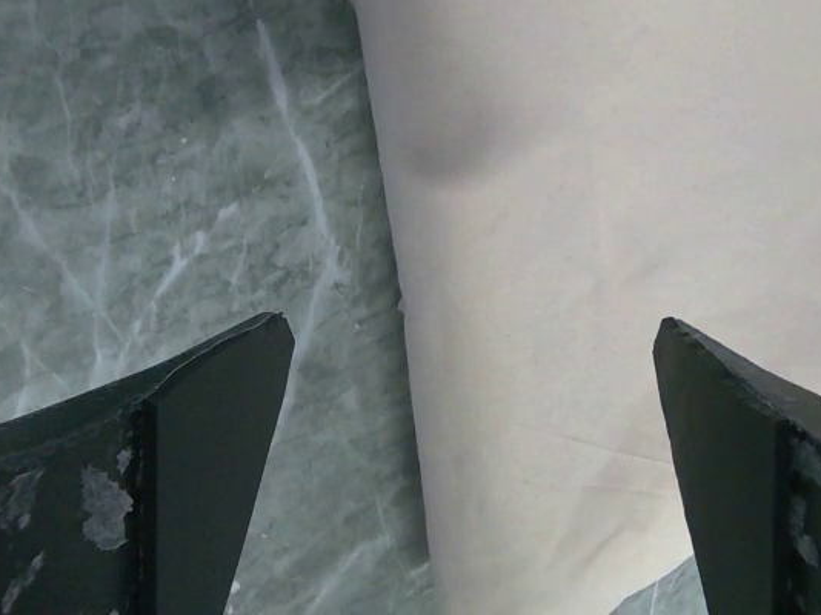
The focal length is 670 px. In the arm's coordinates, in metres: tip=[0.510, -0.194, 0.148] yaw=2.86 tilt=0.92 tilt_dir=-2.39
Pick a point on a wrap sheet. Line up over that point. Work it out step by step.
Wrap sheet: pixel (703, 68)
Where the gripper would land: (293, 255)
Error right in the image ≈ 0.168 m
Error up in the image ≈ 0.079 m
Image right, in the arm's axes = (cos(yaw), sin(yaw)) = (cos(2.86), sin(2.86)) = (-0.961, 0.278)
Image up, in the arm's axes = (-sin(yaw), cos(yaw)) = (-0.278, -0.961)
Move = error right · image right + error up · image up = 0.168 · (-0.961, 0.278) + 0.079 · (-0.278, -0.961) = (-0.183, -0.029) m
Target = tip + move = (0.510, -0.194) + (-0.183, -0.029) = (0.327, -0.223) m
Distance to move = √((-0.183)² + (-0.029)²) = 0.185 m
Lined up to begin with (within 0.02 m)? 0.185 ≥ 0.02, so no
